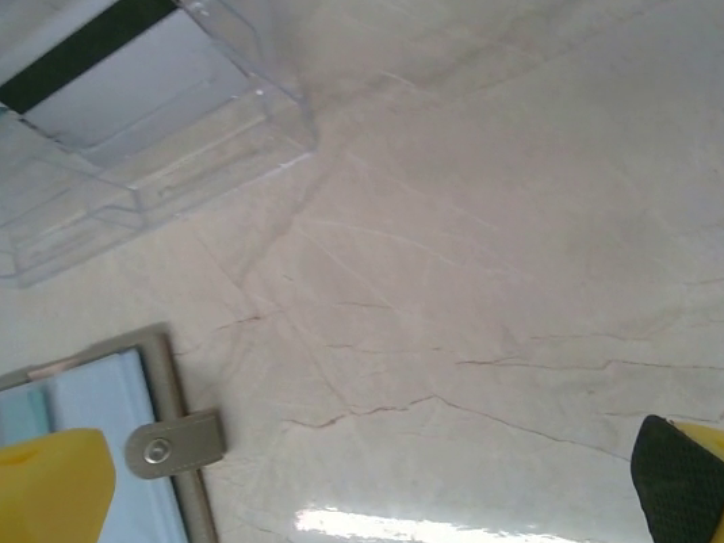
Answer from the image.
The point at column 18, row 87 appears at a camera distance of 19.2 centimeters.
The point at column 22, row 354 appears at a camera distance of 29.7 centimeters.
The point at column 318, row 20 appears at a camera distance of 21.3 centimeters.
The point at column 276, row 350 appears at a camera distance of 22.7 centimeters.
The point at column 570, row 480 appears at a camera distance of 18.0 centimeters.
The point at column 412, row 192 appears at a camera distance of 19.9 centimeters.
